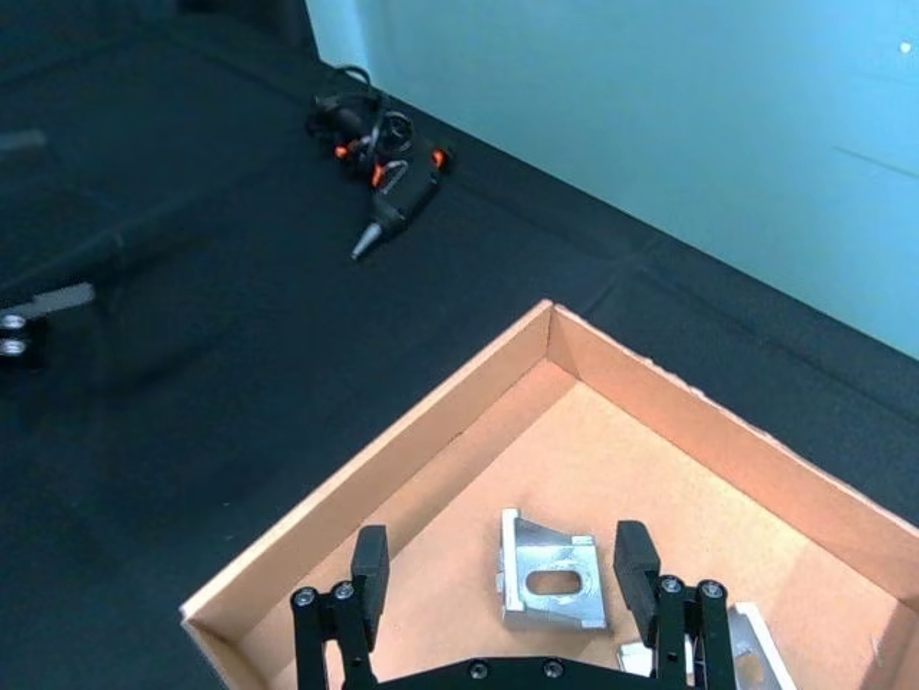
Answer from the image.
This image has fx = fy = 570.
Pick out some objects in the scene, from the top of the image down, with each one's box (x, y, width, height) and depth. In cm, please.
cardboard box: [182, 302, 737, 388]; 28.0 cm
silver metal bracket: [497, 509, 110, 121]; 22.6 cm
silver metal bracket: [617, 602, 179, 88]; 17.5 cm

